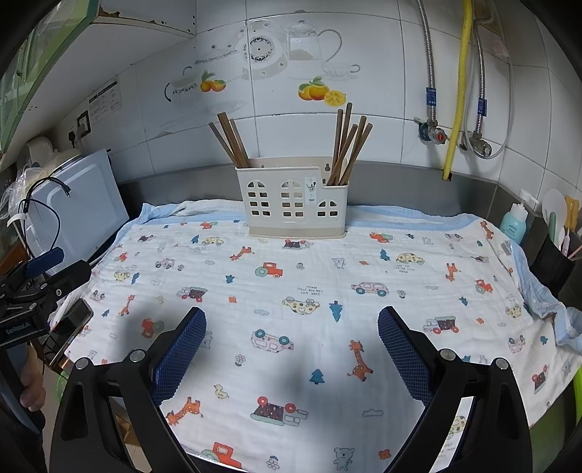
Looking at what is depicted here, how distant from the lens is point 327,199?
37.7 cm

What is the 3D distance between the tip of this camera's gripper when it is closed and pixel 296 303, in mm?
183

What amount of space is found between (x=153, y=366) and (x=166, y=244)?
448 mm

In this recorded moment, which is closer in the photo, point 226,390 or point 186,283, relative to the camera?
point 226,390

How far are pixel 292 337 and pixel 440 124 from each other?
532 mm

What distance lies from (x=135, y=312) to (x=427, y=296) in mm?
467

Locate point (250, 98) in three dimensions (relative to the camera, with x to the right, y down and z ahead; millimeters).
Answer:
(-87, -327, 408)

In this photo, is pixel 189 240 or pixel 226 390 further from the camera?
pixel 189 240

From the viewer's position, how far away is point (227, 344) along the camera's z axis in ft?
0.85

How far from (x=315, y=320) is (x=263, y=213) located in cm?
22.2

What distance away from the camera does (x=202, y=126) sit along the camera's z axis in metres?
0.46

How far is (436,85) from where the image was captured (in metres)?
0.31

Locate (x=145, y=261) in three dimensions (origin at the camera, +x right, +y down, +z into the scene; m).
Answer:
(-0.308, 0.030, 0.403)

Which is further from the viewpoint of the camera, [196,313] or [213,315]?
[213,315]

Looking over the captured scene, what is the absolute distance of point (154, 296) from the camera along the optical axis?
1.066 feet

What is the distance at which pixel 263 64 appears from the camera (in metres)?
0.36

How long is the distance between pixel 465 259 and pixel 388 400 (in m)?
0.31

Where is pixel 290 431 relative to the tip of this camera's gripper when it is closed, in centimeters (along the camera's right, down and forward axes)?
(-0.1, 14.8, 4.0)

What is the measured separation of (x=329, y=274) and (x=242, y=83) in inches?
17.18

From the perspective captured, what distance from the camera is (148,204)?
567 millimetres

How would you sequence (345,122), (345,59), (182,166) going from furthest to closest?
(182,166) → (345,59) → (345,122)

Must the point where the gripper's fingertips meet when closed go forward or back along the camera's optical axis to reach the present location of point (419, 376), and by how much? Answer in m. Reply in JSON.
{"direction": "back", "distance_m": 0.064}

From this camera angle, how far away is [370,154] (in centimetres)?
45.1

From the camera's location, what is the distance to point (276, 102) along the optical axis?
16.12 inches

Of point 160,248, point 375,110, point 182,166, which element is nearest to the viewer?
point 375,110

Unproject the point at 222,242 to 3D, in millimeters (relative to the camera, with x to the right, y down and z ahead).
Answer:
(-138, -10, 437)

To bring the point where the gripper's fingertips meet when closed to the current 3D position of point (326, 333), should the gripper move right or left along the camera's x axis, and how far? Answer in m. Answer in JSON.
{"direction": "right", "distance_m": 0.044}
